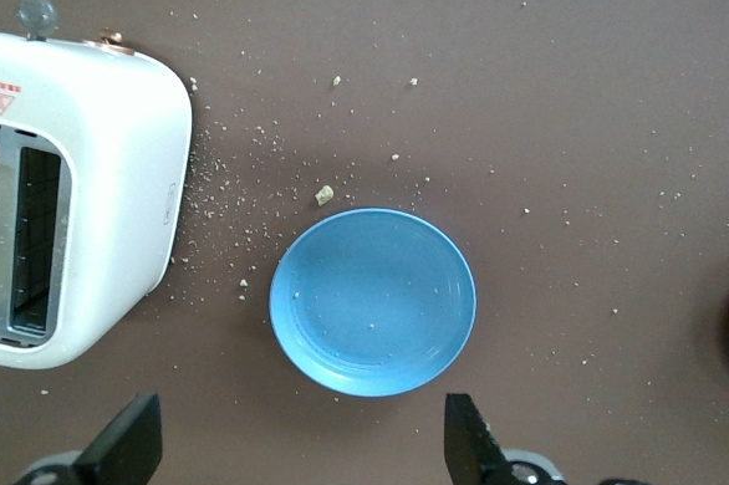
> Which side of the white toaster located at (x=86, y=122) do I nudge, right or left, so it ends up closer to the middle of the image?
Left.
> To get the white toaster located at (x=86, y=122) out of the picture by the shortest sideways route, do I slide it right or left?
Left.
